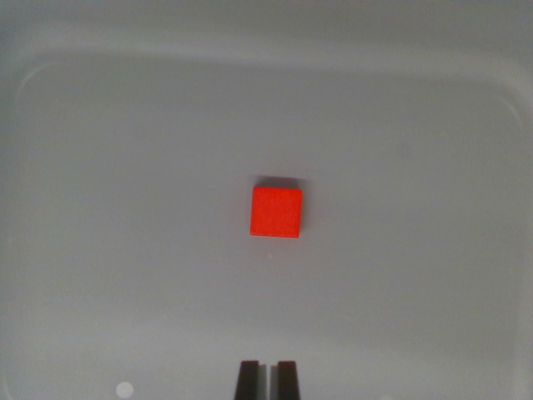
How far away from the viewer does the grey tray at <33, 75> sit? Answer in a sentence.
The scene depth at the grey tray at <33, 75> is 18 inches.
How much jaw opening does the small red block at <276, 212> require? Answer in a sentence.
Measured across, the small red block at <276, 212> comes to 2 inches.
